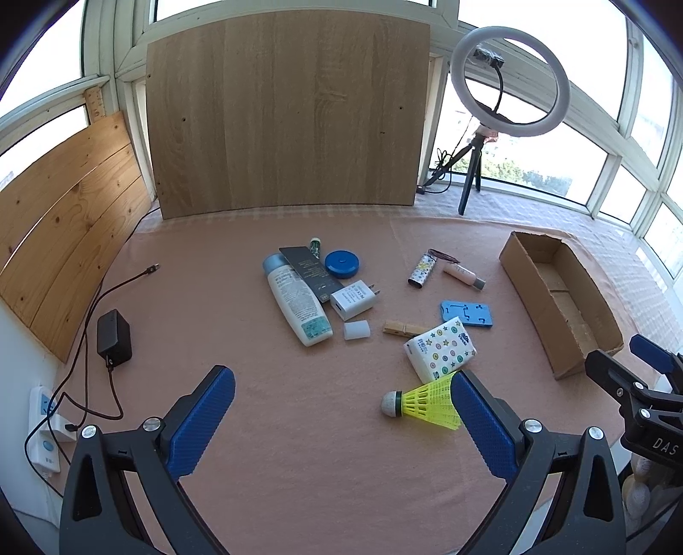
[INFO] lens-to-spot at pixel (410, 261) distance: 40.9 cm
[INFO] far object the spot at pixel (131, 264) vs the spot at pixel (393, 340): the spot at pixel (131, 264)
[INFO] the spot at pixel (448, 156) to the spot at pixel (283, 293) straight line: 51.0 cm
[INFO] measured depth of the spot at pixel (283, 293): 31.8 cm
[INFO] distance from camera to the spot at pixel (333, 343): 30.5 cm
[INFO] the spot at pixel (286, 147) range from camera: 42.9 cm
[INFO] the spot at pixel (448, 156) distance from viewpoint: 53.5 cm
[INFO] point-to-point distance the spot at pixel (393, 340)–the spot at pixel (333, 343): 7.4 cm
